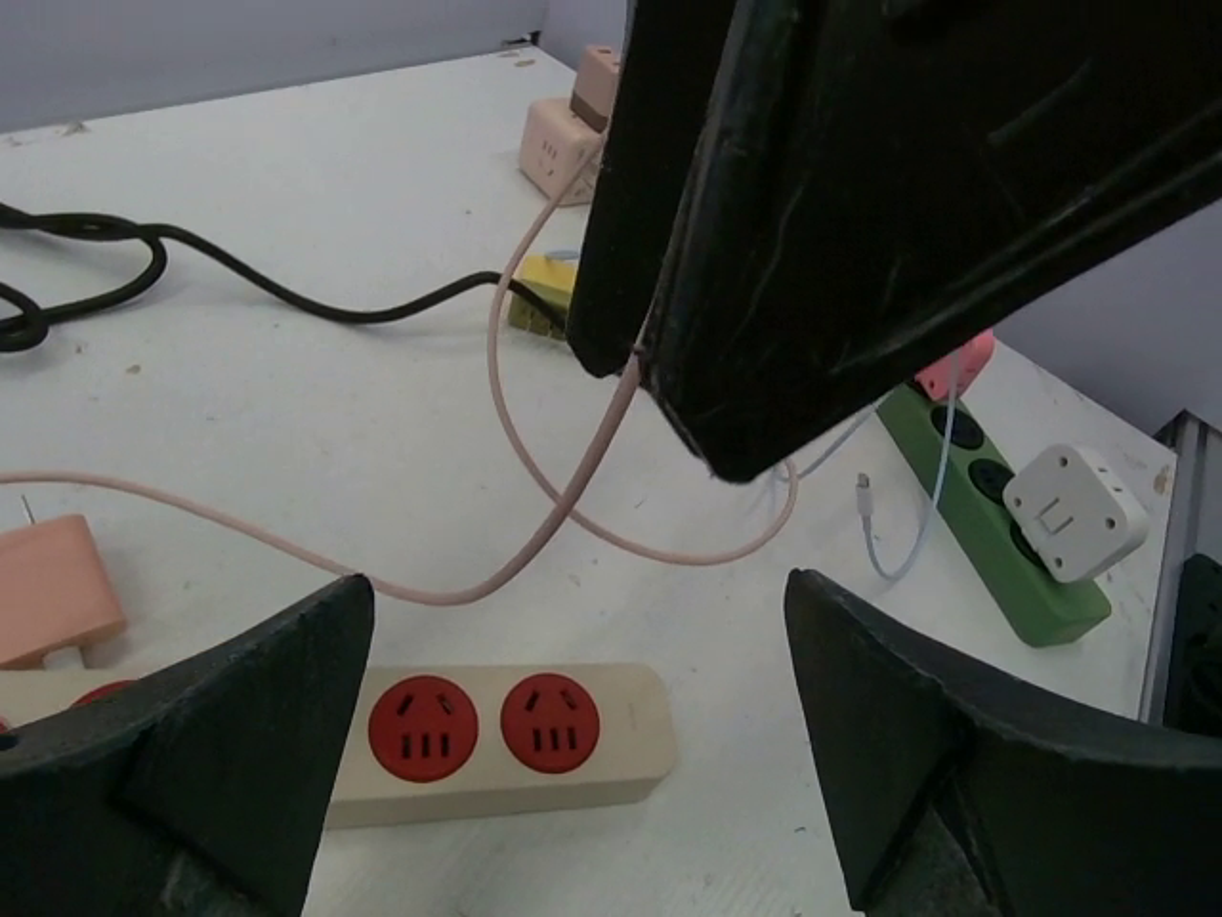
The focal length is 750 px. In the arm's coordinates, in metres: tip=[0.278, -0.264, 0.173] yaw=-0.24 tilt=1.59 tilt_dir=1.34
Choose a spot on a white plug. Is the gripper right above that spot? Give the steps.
White plug: at (1072, 505)
Going straight down, the gripper lands at: (478, 836)
Offset right in the image ≈ 0.281 m
Offset up in the image ≈ 0.164 m
Image right, in the arm's axes = (cos(yaw), sin(yaw)) = (cos(-0.24), sin(-0.24)) = (0.971, -0.238)
Image up, in the arm's axes = (-sin(yaw), cos(yaw)) = (0.238, 0.971)
Move = offset right × image right + offset up × image up = 0.281 × (0.971, -0.238) + 0.164 × (0.238, 0.971) = (0.312, 0.092) m
New position = tip + move = (0.278, -0.264) + (0.312, 0.092) = (0.590, -0.172) m
Distance to move = √(0.312² + 0.092²) = 0.325 m
Lined up (within 0.02 m)? 0.325 ≥ 0.02, so no
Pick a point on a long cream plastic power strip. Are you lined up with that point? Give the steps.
Long cream plastic power strip: at (461, 740)
Going straight down, the gripper lands at: (478, 836)
Offset right in the image ≈ -0.012 m
Offset up in the image ≈ 0.021 m
Image right, in the arm's axes = (cos(yaw), sin(yaw)) = (cos(-0.24), sin(-0.24)) = (0.971, -0.238)
Image up, in the arm's axes = (-sin(yaw), cos(yaw)) = (0.238, 0.971)
Move = offset right × image right + offset up × image up = -0.012 × (0.971, -0.238) + 0.021 × (0.238, 0.971) = (-0.007, 0.023) m
New position = tip + move = (0.278, -0.264) + (-0.007, 0.023) = (0.271, -0.241) m
Distance to move = √((-0.007)² + 0.023²) = 0.024 m
Lined up (within 0.02 m)? 0.024 ≥ 0.02, so no
